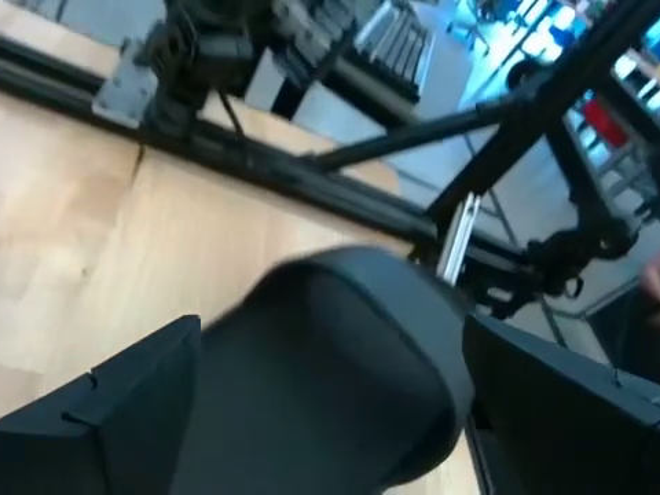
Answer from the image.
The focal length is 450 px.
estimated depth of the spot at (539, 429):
3 inches
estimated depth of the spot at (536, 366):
3 inches
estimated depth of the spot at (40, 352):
12 inches
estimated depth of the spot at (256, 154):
21 inches
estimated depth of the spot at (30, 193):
15 inches
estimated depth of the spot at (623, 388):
3 inches
